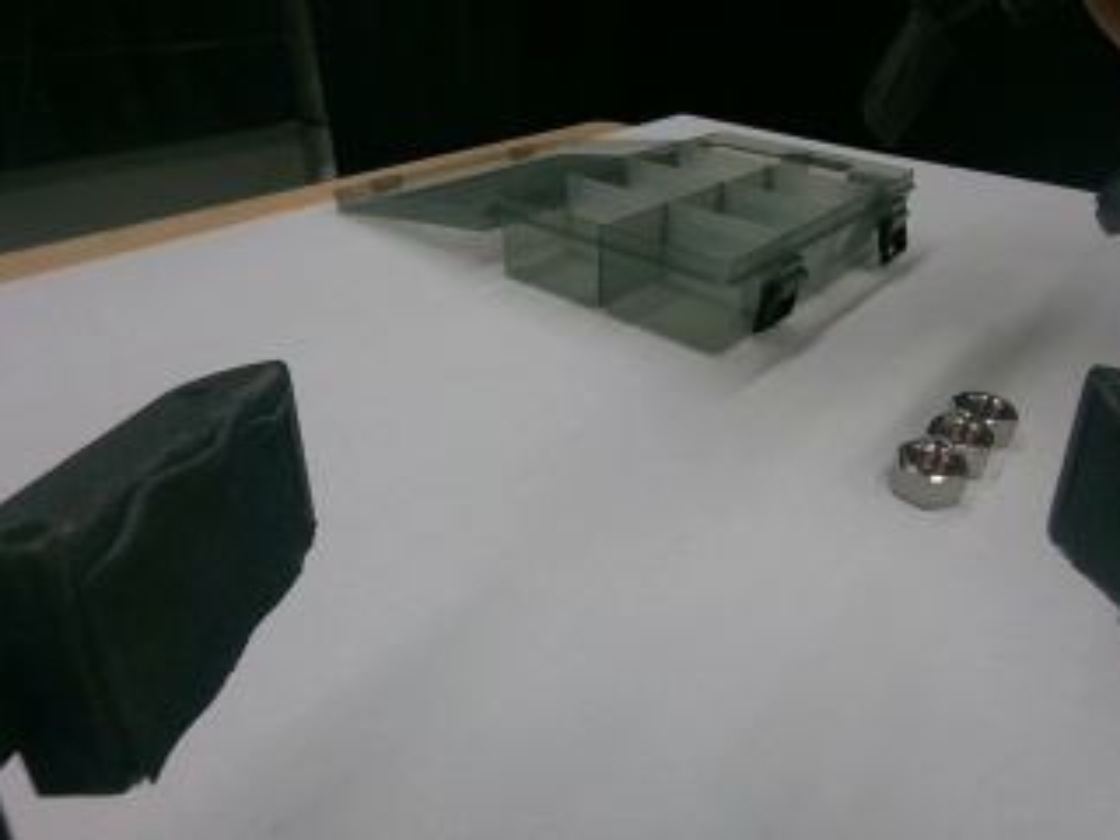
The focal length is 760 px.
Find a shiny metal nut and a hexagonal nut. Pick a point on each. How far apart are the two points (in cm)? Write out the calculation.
Shiny metal nut: at (953, 428), depth ≈ 25.5 cm
Hexagonal nut: at (929, 474), depth ≈ 23.4 cm
Difference in the image plane ≈ 2.2 cm
Depth difference = 25.5 - 23.4 = 2.1 cm
Total distance = √(difference in the image plane² + depth difference²) = √(2.2² + 2.1²) = 3.0 cm
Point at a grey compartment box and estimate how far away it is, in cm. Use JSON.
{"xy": [694, 222], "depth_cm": 34.8}
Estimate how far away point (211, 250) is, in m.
0.396
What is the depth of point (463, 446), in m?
0.255
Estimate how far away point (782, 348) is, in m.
0.328
